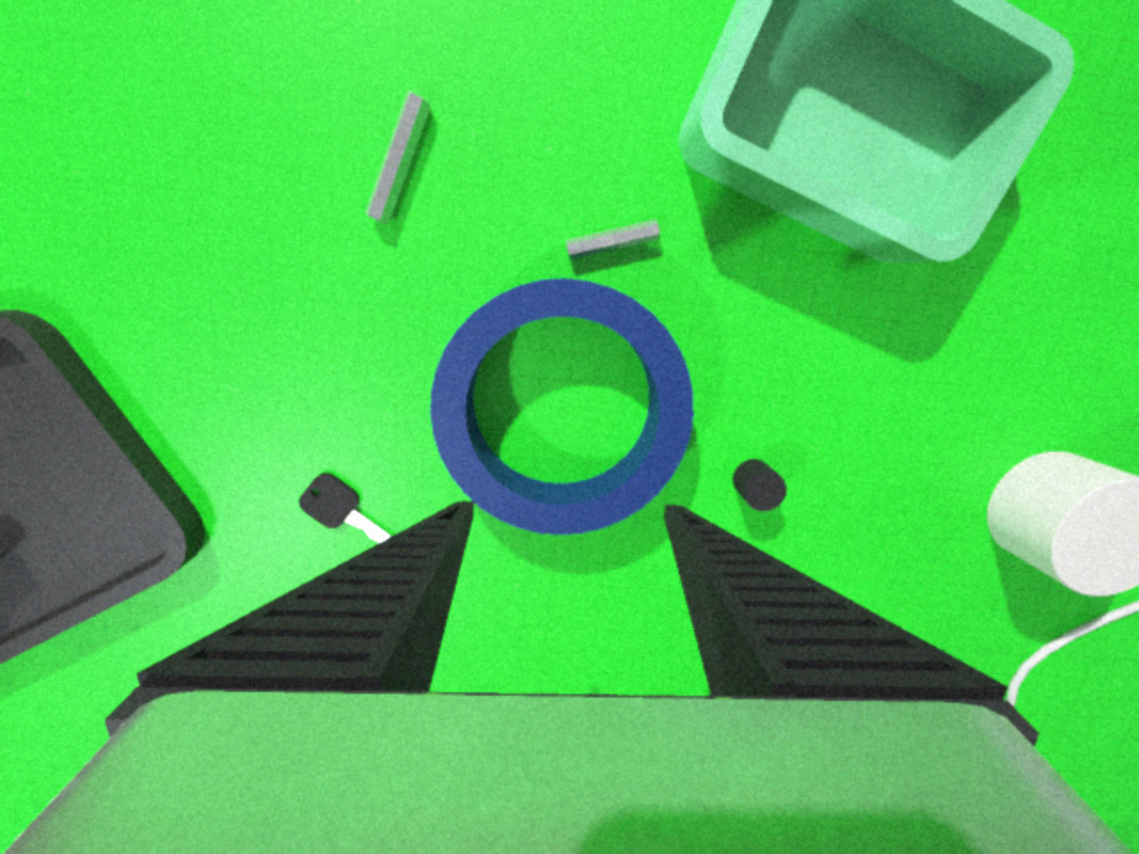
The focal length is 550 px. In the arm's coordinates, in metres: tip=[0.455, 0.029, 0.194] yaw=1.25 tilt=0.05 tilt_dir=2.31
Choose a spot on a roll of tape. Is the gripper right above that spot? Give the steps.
Roll of tape: pixel (591, 493)
Where the gripper would land: (561, 414)
Error right in the image ≈ 0.013 m
Error up in the image ≈ -0.029 m
Image right, in the arm's axes = (cos(yaw), sin(yaw)) = (cos(1.25), sin(1.25)) = (0.315, 0.949)
Image up, in the arm's axes = (-sin(yaw), cos(yaw)) = (-0.949, 0.315)
Move = error right × image right + error up × image up = 0.013 × (0.315, 0.949) + (-0.029) × (-0.949, 0.315) = (0.032, 0.003) m
Goal = tip + move = (0.455, 0.029) + (0.032, 0.003) = (0.487, 0.032) m
Length of the move = √(0.032² + 0.003²) = 0.032 m
Lined up (within 0.02 m)? 0.032 ≥ 0.02, so no
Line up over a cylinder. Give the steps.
Cylinder: pixel (1070, 522)
Where the gripper would land: (561, 414)
Error right in the image ≈ 0.205 m
Error up in the image ≈ -0.033 m
Image right, in the arm's axes = (cos(yaw), sin(yaw)) = (cos(1.25), sin(1.25)) = (0.315, 0.949)
Image up, in the arm's axes = (-sin(yaw), cos(yaw)) = (-0.949, 0.315)
Move = error right × image right + error up × image up = 0.205 × (0.315, 0.949) + (-0.033) × (-0.949, 0.315) = (0.096, 0.184) m
Goal = tip + move = (0.455, 0.029) + (0.096, 0.184) = (0.551, 0.213) m
Length of the move = √(0.096² + 0.184²) = 0.208 m
Already lined up (within 0.02 m)? 0.208 ≥ 0.02, so no
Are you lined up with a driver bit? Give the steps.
Driver bit: pixel (613, 239)
Where the gripper would land: (561, 414)
Error right in the image ≈ 0.018 m
Error up in the image ≈ 0.072 m
Image right, in the arm's axes = (cos(yaw), sin(yaw)) = (cos(1.25), sin(1.25)) = (0.315, 0.949)
Image up, in the arm's axes = (-sin(yaw), cos(yaw)) = (-0.949, 0.315)
Move = error right × image right + error up × image up = 0.018 × (0.315, 0.949) + 0.072 × (-0.949, 0.315) = (-0.063, 0.040) m
Goal = tip + move = (0.455, 0.029) + (-0.063, 0.040) = (0.392, 0.069) m
Length of the move = √((-0.063)² + 0.040²) = 0.075 m
Lined up (within 0.02 m)? 0.075 ≥ 0.02, so no
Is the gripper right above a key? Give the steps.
Key: pixel (337, 506)
Where the gripper would land: (561, 414)
Error right in the image ≈ -0.100 m
Error up in the image ≈ -0.043 m
Image right, in the arm's axes = (cos(yaw), sin(yaw)) = (cos(1.25), sin(1.25)) = (0.315, 0.949)
Image up, in the arm's axes = (-sin(yaw), cos(yaw)) = (-0.949, 0.315)
Move = error right × image right + error up × image up = -0.100 × (0.315, 0.949) + (-0.043) × (-0.949, 0.315) = (0.009, -0.108) m
Goal = tip + move = (0.455, 0.029) + (0.009, -0.108) = (0.464, -0.079) m
Length of the move = √(0.009² + (-0.108)²) = 0.108 m
Lined up (within 0.02 m)? 0.108 ≥ 0.02, so no
